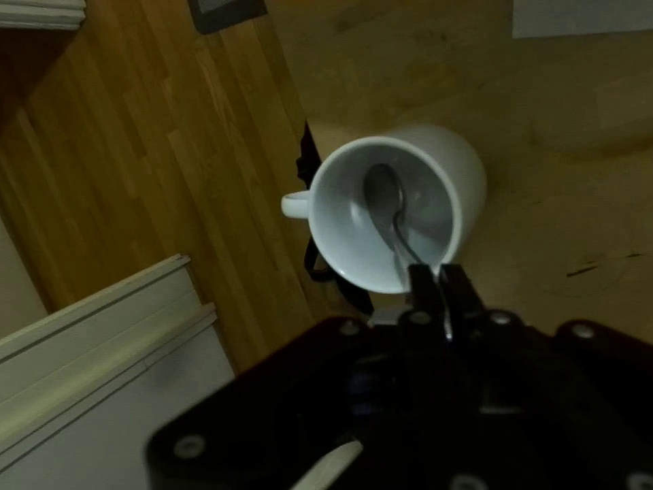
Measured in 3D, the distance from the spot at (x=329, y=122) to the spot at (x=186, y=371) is 4.7 feet.
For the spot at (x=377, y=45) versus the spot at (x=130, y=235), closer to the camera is the spot at (x=377, y=45).
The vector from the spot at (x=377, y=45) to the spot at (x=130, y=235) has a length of 5.6 feet.
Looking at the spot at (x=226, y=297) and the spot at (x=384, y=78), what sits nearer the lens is the spot at (x=384, y=78).
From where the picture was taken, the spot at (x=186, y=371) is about 5.3 feet away.
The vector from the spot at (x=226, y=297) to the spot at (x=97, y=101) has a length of 2.6 feet.
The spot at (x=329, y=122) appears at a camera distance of 1.2 feet.
